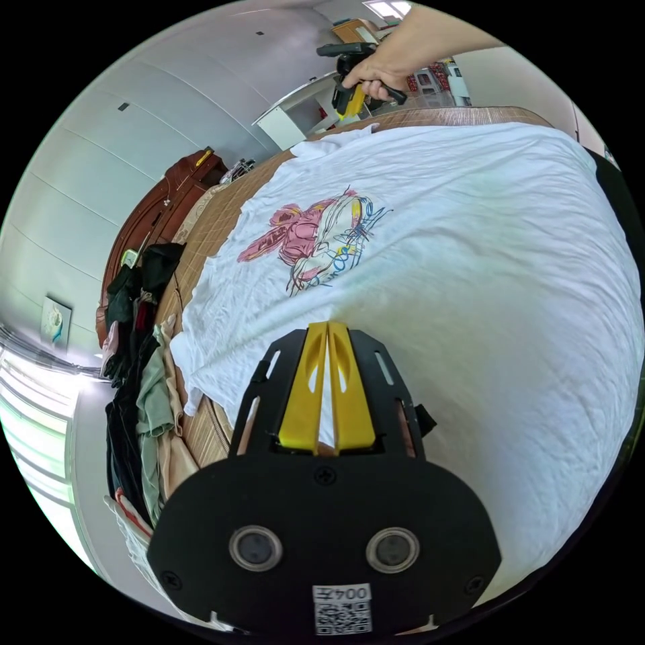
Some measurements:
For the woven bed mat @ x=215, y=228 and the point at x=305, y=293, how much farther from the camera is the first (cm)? 48.7 cm.
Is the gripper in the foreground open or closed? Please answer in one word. Closed
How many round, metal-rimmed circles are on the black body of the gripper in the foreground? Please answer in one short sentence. There are two round, metal-rimmed circles.
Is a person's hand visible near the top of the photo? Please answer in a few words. Yes, a hand is visible.
